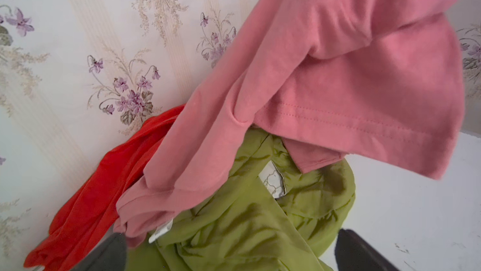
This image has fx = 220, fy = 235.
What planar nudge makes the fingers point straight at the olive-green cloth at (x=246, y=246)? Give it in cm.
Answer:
Move 1.5 centimetres to the right and 11.2 centimetres down.
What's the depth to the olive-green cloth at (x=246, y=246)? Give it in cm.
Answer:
21.3 centimetres, roughly.
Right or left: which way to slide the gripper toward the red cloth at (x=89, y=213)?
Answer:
Pretty sure it's left.
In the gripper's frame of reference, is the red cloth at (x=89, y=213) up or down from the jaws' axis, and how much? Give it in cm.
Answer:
The up/down offset of the red cloth at (x=89, y=213) from the tool axis, in the gripper's frame, is 15.9 centimetres down.
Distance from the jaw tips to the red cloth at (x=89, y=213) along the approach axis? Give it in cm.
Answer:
About 15.9 centimetres, forward only.
